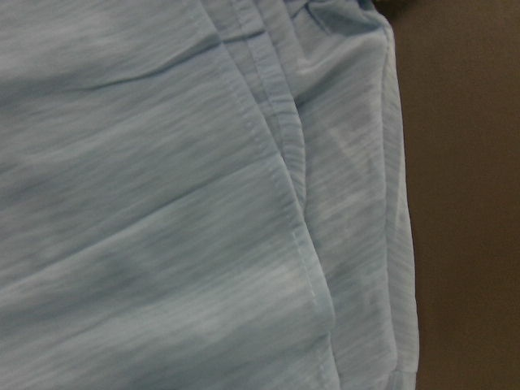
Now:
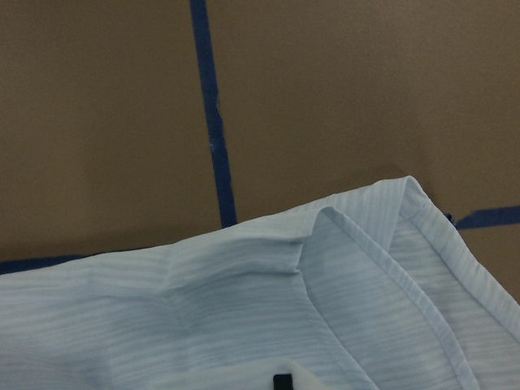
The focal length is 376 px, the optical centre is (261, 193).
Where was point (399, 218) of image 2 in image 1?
out of view
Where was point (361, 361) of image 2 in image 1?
out of view
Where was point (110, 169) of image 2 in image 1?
out of view
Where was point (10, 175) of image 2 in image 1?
out of view
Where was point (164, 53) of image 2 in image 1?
out of view
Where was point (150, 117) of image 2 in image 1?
out of view
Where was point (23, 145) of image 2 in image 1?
out of view
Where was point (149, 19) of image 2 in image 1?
out of view
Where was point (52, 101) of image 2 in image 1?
out of view
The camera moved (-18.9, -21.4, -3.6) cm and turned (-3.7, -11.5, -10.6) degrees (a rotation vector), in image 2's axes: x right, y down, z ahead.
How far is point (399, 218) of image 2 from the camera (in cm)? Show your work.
Same point in image 1: out of view, so can't triangulate
Depth by eye ≈ 20.8 cm
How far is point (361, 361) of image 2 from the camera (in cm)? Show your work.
Same point in image 1: out of view, so can't triangulate
Depth by eye ≈ 20.9 cm
